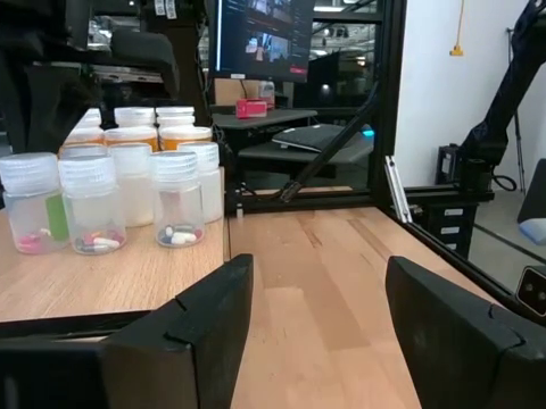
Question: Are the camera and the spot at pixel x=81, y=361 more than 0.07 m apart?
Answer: no

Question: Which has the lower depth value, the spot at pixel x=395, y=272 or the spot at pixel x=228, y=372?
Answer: spot at pixel x=228, y=372

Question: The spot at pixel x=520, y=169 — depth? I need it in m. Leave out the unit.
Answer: 2.678

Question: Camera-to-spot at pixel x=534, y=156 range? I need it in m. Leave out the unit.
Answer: 2.584

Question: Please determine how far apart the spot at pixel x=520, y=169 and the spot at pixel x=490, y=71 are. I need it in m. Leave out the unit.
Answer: 0.775

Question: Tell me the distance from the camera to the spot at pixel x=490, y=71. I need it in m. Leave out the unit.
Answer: 2.677

